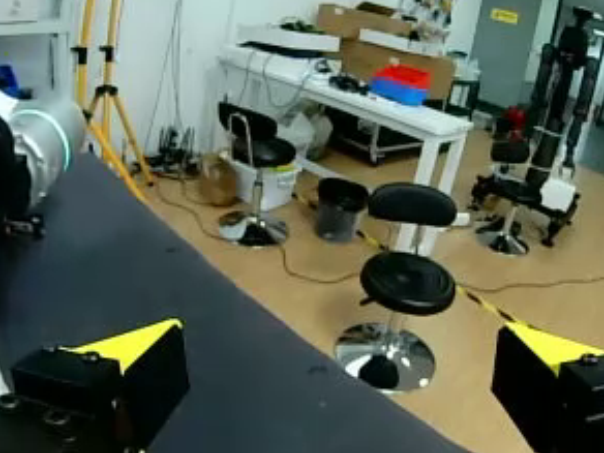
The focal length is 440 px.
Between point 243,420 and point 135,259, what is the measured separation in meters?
0.29

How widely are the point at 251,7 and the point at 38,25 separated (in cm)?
148.2

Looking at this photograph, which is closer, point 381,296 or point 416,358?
point 381,296

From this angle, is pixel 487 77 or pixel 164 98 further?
pixel 487 77

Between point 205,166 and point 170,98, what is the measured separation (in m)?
0.53

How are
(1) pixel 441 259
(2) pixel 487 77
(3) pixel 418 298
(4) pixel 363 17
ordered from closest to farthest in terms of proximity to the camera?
1. (3) pixel 418 298
2. (1) pixel 441 259
3. (4) pixel 363 17
4. (2) pixel 487 77

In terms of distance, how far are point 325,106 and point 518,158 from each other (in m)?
1.48

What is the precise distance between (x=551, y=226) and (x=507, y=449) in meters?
1.69

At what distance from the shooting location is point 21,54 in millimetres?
1737

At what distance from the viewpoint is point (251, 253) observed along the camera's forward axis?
6.400 ft

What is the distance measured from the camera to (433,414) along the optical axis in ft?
4.08

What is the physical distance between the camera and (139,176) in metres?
2.42

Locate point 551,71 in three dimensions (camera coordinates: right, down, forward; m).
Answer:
(1.546, -0.950, 2.272)

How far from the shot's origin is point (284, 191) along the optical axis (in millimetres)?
2351

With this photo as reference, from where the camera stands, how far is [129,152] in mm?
2382

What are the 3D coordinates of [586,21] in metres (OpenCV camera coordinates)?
(1.726, -1.231, 2.032)

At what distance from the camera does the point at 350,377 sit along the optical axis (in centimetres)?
44.0

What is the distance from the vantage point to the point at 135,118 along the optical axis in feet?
7.73

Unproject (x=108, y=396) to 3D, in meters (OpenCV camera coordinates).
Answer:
(-0.039, 0.035, 0.077)

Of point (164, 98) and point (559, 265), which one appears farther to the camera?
point (164, 98)

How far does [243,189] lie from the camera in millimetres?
2282

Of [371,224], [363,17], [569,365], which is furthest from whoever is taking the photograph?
[363,17]

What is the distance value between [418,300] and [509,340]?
3.843 feet
